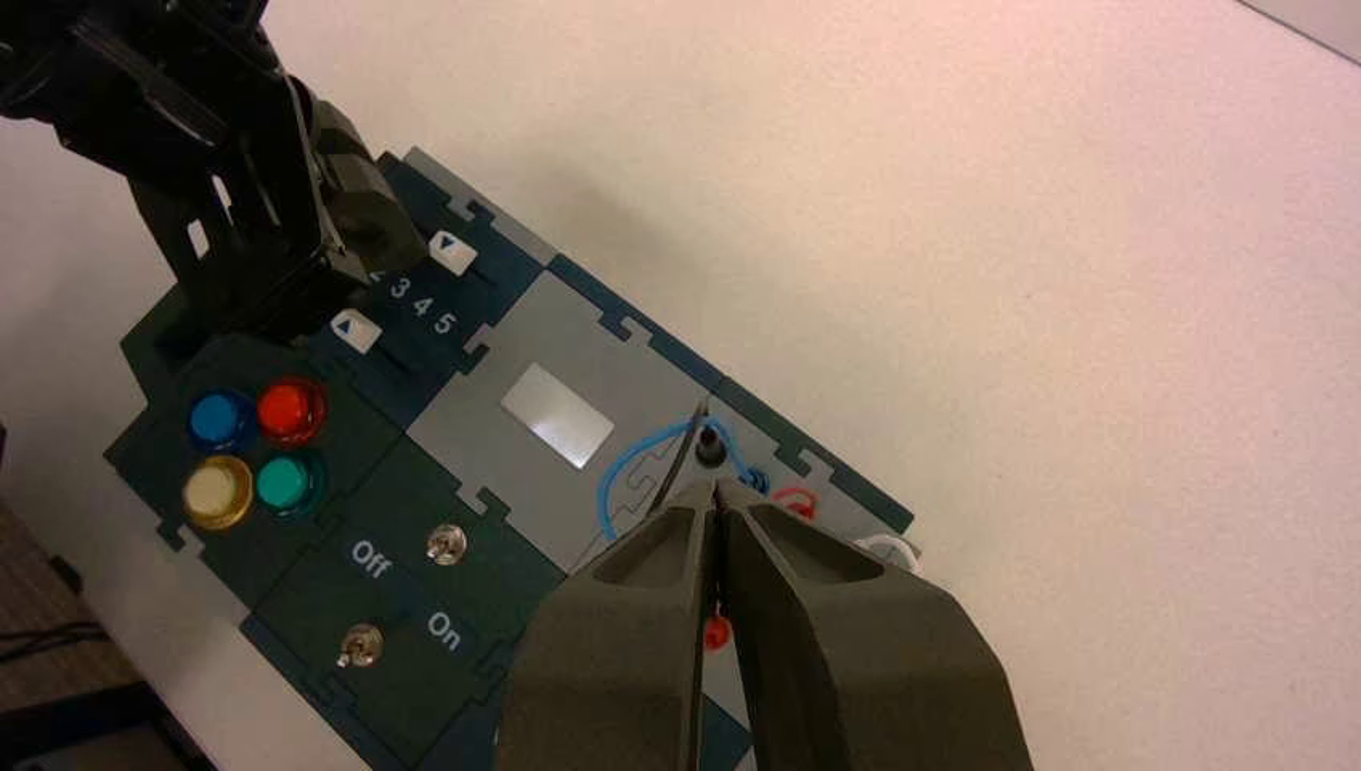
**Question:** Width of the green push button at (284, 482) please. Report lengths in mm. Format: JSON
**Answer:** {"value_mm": 24}

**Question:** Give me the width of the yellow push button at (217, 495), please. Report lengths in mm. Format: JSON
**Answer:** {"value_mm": 29}

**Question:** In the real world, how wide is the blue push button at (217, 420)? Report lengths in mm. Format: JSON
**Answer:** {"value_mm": 26}

